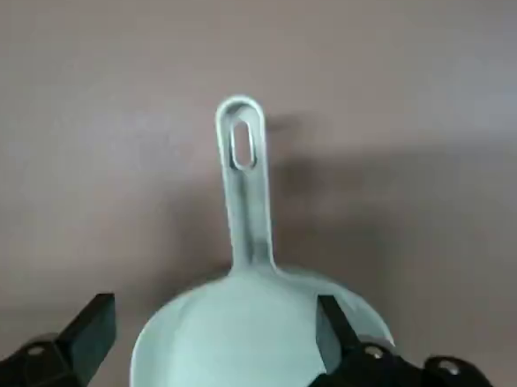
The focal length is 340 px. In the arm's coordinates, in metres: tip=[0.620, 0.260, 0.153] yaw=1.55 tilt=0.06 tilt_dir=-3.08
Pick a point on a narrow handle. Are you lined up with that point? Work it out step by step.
Narrow handle: at (245, 183)
Where the gripper would land: (230, 232)
Error right in the picture: about 0.013 m
Error up in the picture: about 0.045 m
Picture right, in the arm's axes = (cos(yaw), sin(yaw)) = (cos(1.55), sin(1.55)) = (0.021, 1.000)
Picture up, in the arm's axes = (-sin(yaw), cos(yaw)) = (-1.000, 0.021)
Move = error right * picture right + error up * picture up = 0.013 * (0.021, 1.000) + 0.045 * (-1.000, 0.021) = (-0.045, 0.014) m
New position = tip + move = (0.620, 0.260) + (-0.045, 0.014) = (0.575, 0.274) m
Length of the move = sqrt((-0.045)^2 + 0.014^2) = 0.047 m
Lined up (within 0.02 m)? 0.047 >= 0.02, so no
